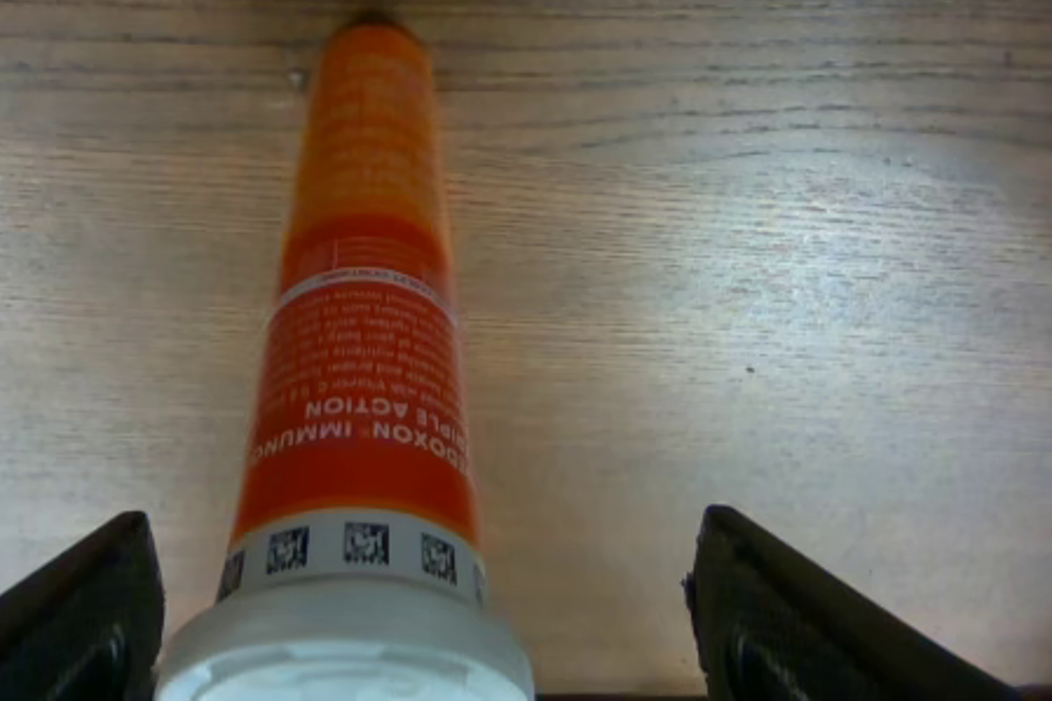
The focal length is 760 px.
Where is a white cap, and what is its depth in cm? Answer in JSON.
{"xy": [350, 638], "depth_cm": 6.1}
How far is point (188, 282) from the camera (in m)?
0.21
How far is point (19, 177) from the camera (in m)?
0.19
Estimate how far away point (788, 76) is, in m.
0.18
